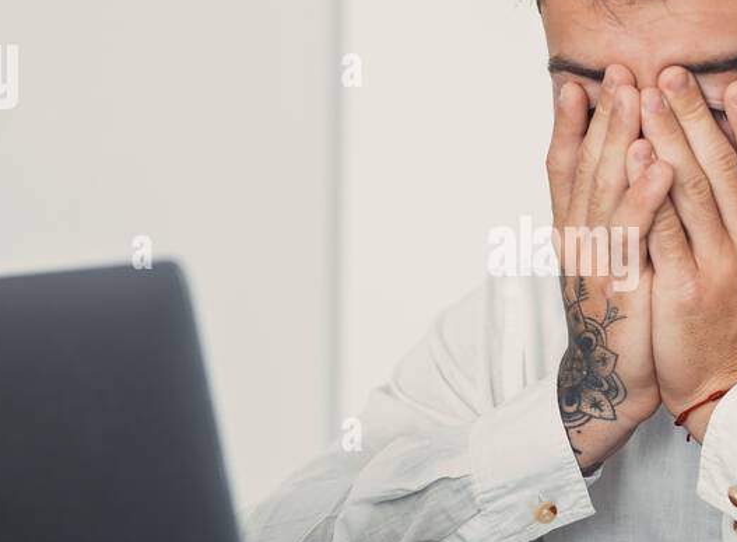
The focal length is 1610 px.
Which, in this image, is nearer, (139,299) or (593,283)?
(139,299)

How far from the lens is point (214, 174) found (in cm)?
248

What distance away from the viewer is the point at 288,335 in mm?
2524

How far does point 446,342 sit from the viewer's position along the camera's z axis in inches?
53.0

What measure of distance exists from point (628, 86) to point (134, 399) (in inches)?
22.6

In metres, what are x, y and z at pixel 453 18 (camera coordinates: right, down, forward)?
(0.12, -0.36, 2.30)

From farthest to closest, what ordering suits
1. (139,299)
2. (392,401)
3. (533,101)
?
(533,101) → (392,401) → (139,299)

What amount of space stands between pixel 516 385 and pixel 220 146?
125cm

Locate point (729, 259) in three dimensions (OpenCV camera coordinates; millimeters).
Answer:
(231, -8, 1014)

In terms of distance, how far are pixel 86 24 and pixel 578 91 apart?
134 cm

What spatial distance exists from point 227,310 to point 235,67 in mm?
379

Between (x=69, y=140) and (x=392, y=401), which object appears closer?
(x=392, y=401)

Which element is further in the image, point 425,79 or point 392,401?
point 425,79

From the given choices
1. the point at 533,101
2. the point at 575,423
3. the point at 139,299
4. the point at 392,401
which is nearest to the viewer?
the point at 139,299

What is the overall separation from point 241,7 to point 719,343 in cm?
166

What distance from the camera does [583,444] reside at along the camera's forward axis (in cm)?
103

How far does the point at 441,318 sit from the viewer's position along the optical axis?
1.38 meters

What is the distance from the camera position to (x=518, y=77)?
2244mm

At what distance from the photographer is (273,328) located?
2.52m

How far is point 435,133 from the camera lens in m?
2.28

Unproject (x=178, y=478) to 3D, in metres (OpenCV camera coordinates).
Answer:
(-0.07, 0.07, 0.57)

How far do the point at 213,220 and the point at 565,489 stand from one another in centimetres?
150

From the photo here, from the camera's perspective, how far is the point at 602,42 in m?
1.10
